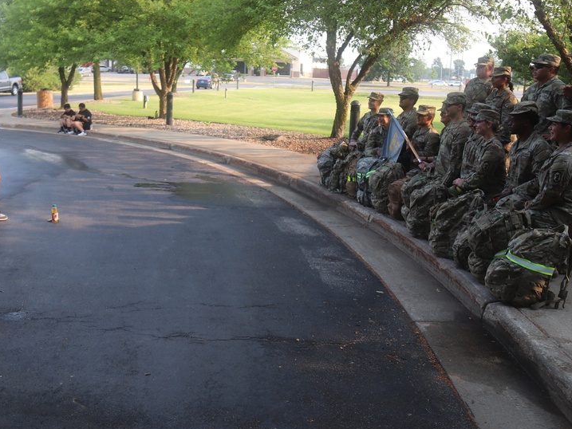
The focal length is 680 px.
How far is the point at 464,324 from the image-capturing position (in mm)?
5870

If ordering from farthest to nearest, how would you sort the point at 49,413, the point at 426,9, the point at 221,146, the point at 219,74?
the point at 219,74 > the point at 221,146 > the point at 426,9 > the point at 49,413

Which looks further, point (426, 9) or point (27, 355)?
point (426, 9)

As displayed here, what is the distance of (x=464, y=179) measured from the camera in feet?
24.7

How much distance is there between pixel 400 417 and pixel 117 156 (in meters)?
13.7

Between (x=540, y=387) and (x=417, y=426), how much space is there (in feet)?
3.67

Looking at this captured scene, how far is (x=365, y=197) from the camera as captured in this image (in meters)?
10.2

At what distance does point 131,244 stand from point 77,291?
1871 millimetres

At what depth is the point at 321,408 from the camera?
13.9 ft

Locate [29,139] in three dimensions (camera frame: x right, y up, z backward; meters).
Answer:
(-7.75, 2.26, -20.30)

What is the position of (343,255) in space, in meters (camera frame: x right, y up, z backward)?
(0.67, -0.48, -8.08)

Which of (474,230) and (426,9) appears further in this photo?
(426,9)

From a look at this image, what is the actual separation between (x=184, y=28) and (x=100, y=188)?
1227cm

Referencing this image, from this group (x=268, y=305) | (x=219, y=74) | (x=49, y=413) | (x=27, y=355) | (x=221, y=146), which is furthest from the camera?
(x=219, y=74)

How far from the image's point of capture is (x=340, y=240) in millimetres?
8871

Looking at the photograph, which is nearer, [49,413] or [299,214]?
[49,413]

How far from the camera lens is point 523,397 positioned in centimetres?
456

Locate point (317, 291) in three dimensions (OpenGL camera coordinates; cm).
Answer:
(30, -74, -660)

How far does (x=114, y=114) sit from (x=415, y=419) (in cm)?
2745

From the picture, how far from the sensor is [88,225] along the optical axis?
359 inches

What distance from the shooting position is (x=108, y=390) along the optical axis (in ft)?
14.3

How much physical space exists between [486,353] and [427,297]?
1361mm

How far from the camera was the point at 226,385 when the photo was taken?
178 inches
